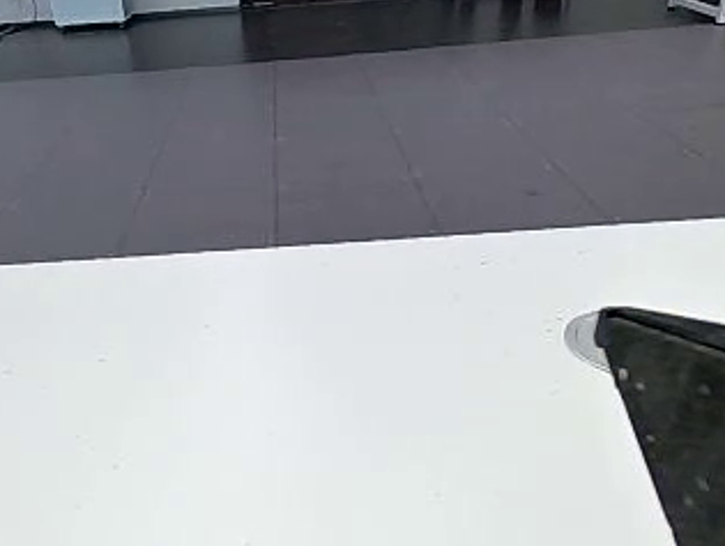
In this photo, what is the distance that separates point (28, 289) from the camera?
18.89 inches

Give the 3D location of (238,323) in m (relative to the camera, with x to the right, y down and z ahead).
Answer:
(-0.078, 0.032, 0.428)

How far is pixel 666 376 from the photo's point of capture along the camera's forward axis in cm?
8.4

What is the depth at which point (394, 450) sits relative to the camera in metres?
0.325

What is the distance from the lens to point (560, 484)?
0.992 feet

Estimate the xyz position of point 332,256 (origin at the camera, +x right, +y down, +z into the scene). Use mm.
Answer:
(-23, -12, 507)

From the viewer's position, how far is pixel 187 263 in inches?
19.92

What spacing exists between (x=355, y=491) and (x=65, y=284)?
29.3 cm

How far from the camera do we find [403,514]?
0.947ft

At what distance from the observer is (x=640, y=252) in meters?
0.495

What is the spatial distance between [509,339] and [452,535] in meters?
0.151

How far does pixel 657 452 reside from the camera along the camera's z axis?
8.7 cm

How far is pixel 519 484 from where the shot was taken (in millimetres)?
303

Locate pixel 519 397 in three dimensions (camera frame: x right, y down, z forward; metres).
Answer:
(0.079, 0.064, 0.360)

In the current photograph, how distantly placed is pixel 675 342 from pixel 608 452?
0.260 meters
